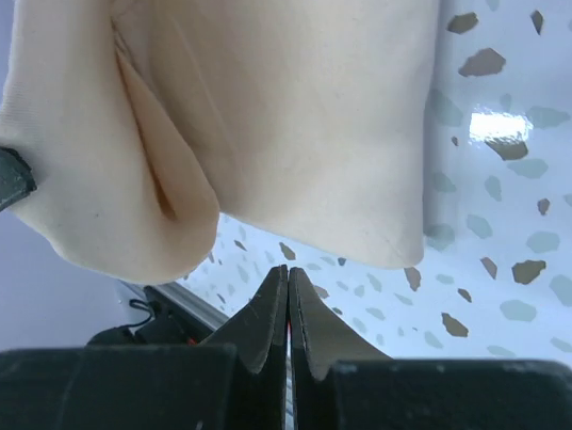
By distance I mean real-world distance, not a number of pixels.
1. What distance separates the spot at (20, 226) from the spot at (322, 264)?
approx. 614 millimeters
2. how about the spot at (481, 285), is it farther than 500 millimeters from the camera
no
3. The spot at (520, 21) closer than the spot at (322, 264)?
yes
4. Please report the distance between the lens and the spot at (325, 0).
approx. 197 millimeters
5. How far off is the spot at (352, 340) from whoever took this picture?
approx. 81 millimeters
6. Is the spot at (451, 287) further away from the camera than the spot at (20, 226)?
no
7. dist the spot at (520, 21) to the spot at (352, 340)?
approx. 164 millimeters
